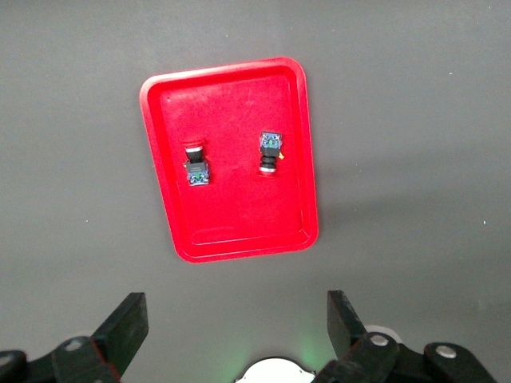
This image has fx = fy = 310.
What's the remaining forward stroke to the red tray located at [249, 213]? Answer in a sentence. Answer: Along the tool axis, the red tray located at [249, 213] sits beyond the tool tip by 412 mm.
